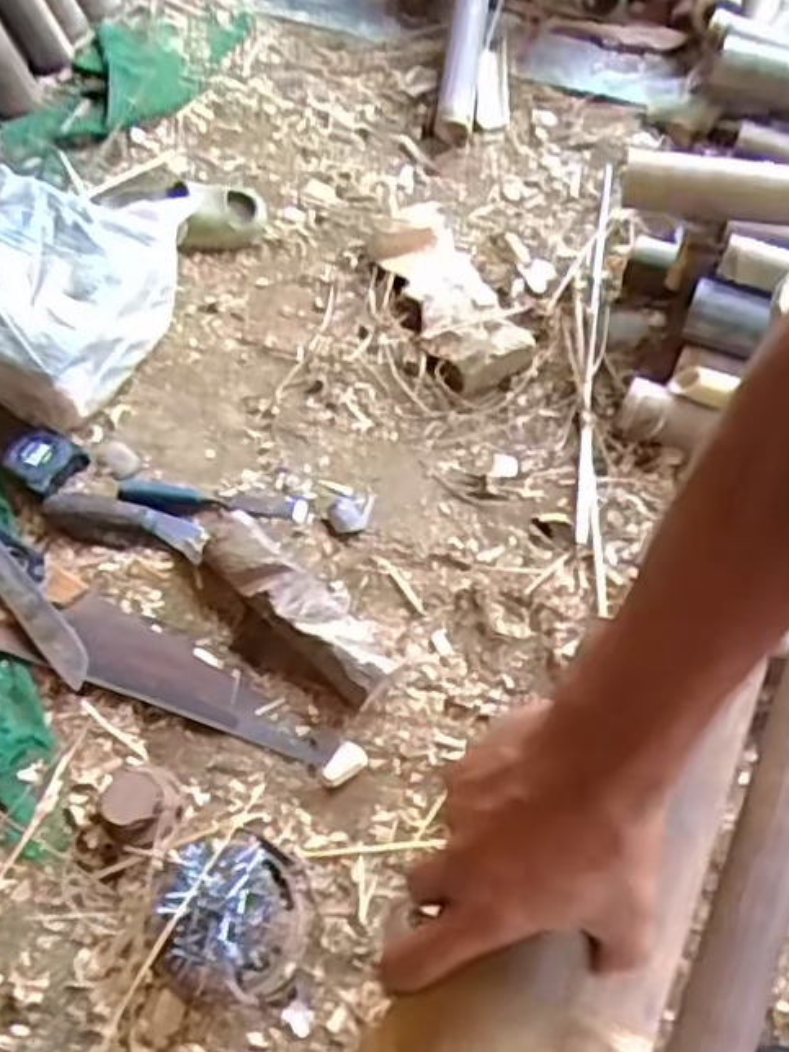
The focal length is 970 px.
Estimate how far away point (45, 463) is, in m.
1.18
